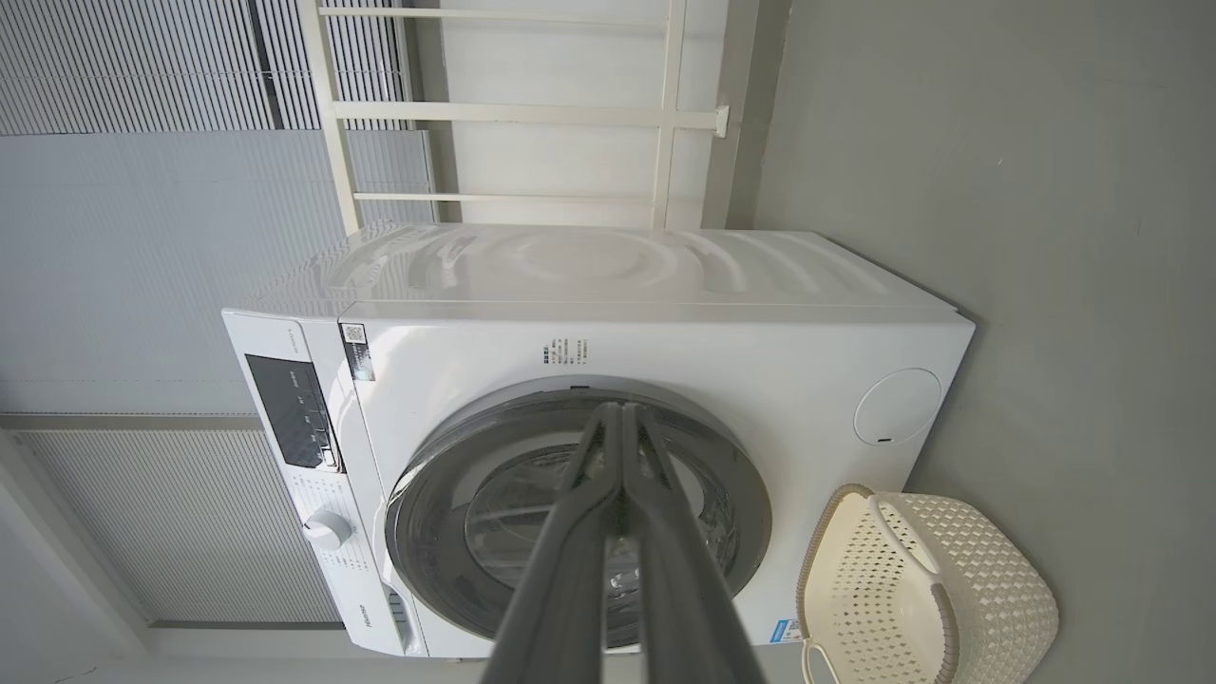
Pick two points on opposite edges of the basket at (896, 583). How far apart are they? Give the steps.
Real size: about 28.5 cm
Edges: (798, 583), (1046, 583)
Size in pixels = 1046 - 798 = 248 px
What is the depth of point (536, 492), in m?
0.560
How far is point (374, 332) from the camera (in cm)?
44.8
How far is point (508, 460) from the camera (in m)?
0.510
